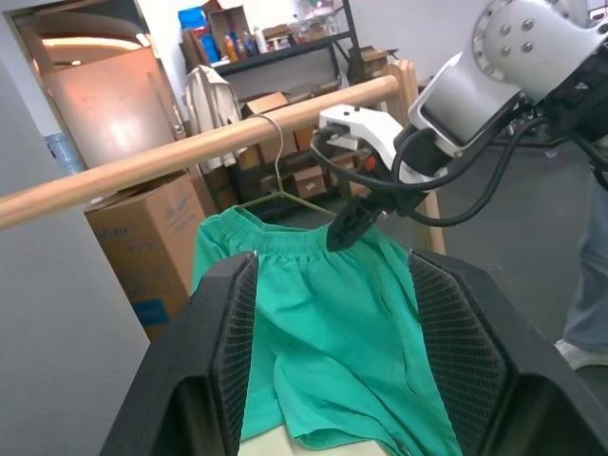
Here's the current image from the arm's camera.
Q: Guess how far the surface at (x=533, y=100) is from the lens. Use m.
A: I'd say 0.257 m.
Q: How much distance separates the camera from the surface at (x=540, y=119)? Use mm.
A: Approximately 261 mm.
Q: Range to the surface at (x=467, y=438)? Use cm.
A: Roughly 7.3 cm from the viewpoint.
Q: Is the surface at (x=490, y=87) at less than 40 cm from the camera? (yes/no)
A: Yes.
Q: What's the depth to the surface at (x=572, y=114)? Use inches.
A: Looks like 9.7 in.
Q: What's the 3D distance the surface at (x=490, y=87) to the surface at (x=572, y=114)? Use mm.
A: Just about 55 mm.
